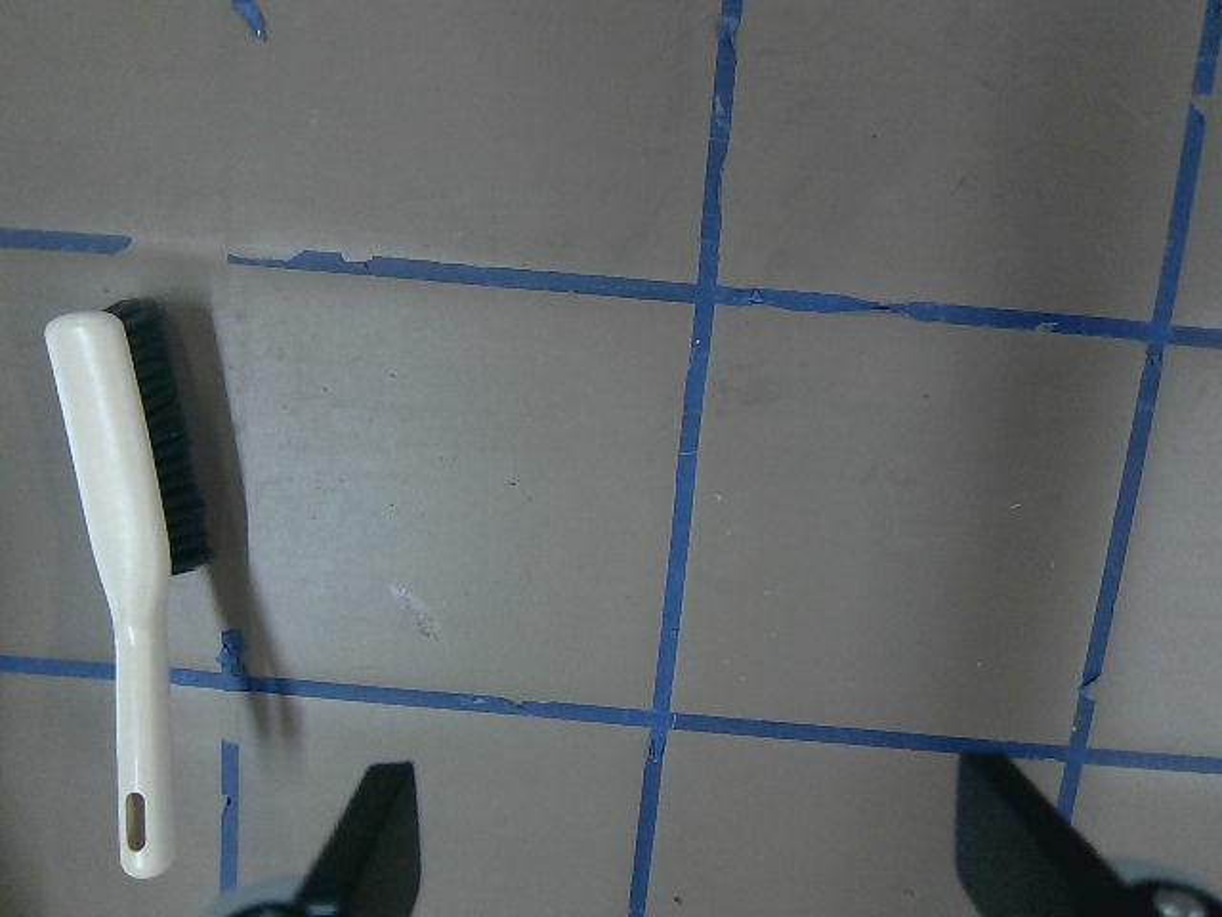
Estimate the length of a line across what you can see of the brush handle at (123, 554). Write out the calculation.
Real size ≈ 27.5 cm
Opposite edges: (89, 313), (167, 863)
Size in the image = sqrt((167 - 89)^2 + (863 - 313)^2) = 556 px
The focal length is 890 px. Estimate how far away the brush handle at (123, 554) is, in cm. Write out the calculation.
Distance = focal length * real size / size in the image = 890 * 27.5 / 556 = 44.0 cm
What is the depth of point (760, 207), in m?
0.453
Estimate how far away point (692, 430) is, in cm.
47.4
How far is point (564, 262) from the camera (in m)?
0.460
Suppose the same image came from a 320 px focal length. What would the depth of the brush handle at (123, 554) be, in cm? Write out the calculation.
Distance = focal length * real size / size in the image = 320 * 27.5 / 556 = 15.8 cm
